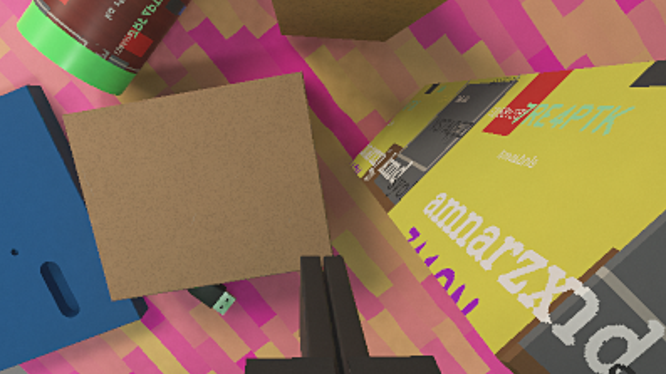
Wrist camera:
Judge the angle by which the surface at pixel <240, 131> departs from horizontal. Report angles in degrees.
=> 0°
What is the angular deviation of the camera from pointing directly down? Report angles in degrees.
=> 12°
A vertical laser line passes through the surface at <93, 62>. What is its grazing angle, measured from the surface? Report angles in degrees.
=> 52°
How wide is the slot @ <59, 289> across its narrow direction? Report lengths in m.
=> 0.013 metres
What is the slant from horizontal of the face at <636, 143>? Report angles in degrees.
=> 90°
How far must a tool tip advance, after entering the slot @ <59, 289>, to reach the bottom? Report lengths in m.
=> 0.009 metres
